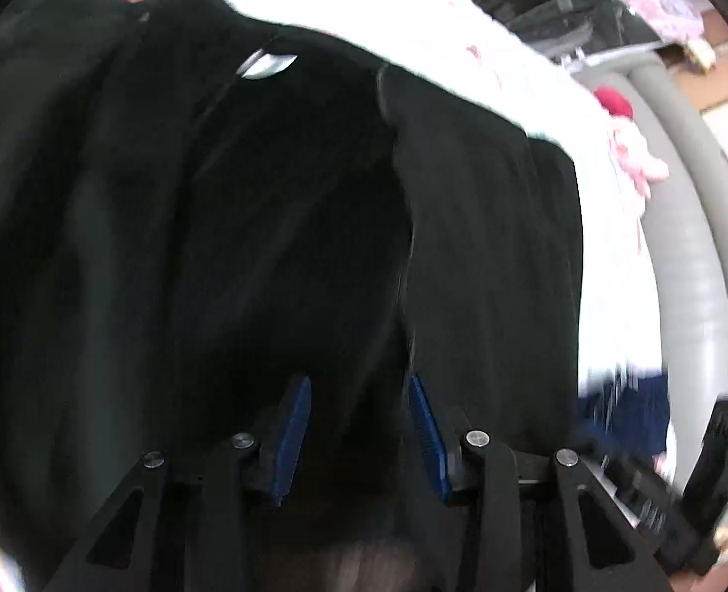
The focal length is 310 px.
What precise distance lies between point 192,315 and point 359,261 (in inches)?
4.12

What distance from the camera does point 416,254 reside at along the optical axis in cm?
19.9

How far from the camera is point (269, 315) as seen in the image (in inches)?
6.54

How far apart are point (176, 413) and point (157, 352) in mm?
36

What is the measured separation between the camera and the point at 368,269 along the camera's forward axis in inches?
7.33

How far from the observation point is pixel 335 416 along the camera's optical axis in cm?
16.4

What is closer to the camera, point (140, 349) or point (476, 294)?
point (140, 349)

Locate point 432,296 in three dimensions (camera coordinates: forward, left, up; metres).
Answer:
(0.199, -0.045, 0.000)

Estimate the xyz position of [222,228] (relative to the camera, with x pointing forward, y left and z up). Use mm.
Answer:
(171, 86, 42)

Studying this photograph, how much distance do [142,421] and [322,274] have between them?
0.141 meters

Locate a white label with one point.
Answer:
(266, 65)

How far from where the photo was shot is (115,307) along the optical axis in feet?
0.459

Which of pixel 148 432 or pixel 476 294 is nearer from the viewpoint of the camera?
pixel 148 432

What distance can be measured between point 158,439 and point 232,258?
4.56 inches

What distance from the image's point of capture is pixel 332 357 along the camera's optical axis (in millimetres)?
170

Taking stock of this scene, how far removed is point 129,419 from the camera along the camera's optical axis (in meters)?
0.130

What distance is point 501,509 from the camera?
5.1 centimetres
